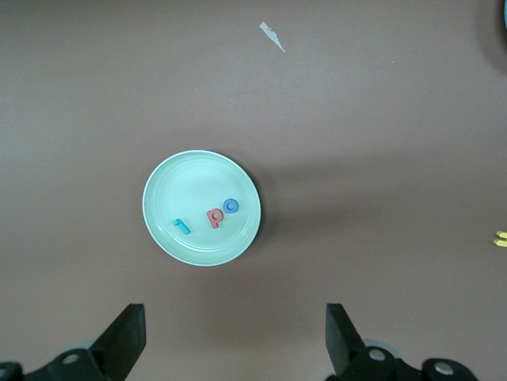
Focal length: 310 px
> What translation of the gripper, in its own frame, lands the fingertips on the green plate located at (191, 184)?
0.099 m left, 0.047 m up, 0.359 m forward
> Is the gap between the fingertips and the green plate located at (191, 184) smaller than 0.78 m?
yes
